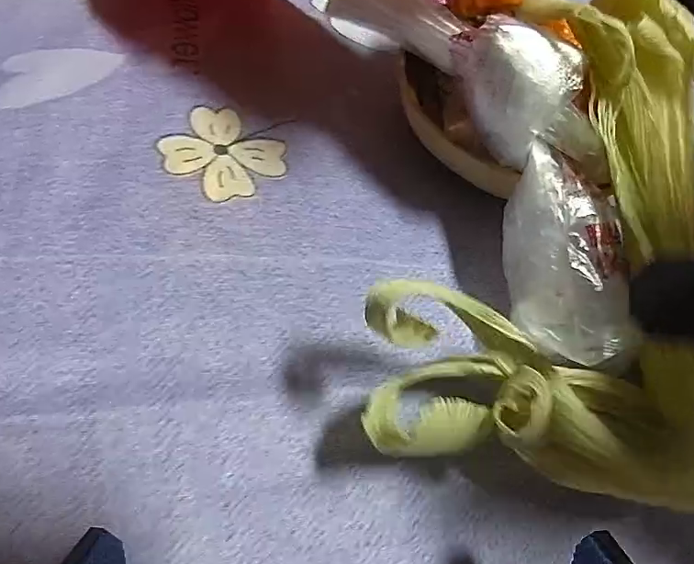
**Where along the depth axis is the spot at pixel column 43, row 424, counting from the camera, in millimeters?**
Close to 114 millimeters.

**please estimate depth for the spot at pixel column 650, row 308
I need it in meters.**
Its depth is about 0.109 meters.

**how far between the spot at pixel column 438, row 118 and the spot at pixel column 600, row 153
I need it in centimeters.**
I'd say 5.3 centimeters.

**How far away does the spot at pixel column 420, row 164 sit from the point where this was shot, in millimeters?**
196 millimeters or so.

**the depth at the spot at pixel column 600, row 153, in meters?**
Approximately 0.151 meters.

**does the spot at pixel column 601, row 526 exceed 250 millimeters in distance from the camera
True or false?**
False

